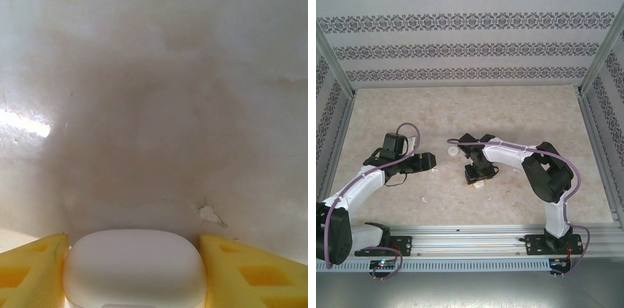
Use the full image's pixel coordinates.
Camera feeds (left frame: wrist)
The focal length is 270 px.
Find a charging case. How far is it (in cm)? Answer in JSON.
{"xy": [135, 270], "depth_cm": 7.6}
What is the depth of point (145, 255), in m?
0.079
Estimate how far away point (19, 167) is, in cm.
8.4
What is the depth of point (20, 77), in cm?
7.1
